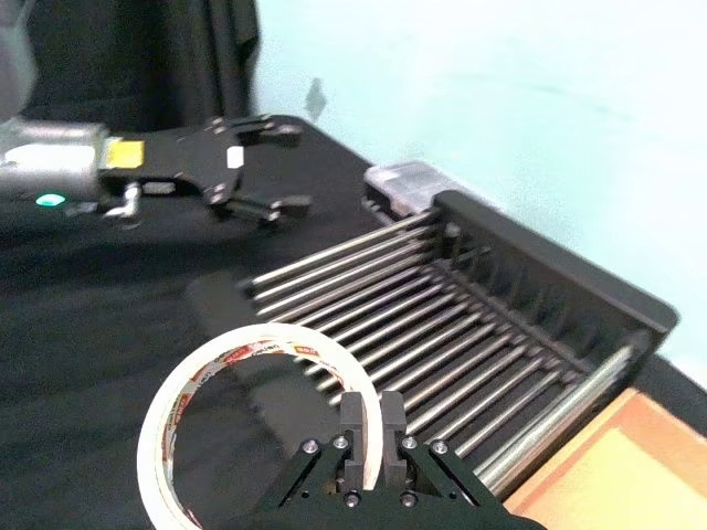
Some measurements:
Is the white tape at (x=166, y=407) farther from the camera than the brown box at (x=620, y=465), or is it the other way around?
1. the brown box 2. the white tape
1

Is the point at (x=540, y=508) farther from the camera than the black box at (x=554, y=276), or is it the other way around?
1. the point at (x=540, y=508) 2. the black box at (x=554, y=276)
2

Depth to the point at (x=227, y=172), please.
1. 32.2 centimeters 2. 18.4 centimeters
1

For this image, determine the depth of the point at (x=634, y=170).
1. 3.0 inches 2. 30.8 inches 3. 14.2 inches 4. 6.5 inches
3

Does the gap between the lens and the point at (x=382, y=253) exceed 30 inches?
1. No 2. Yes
1

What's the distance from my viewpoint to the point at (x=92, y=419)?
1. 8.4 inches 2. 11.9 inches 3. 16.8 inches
2

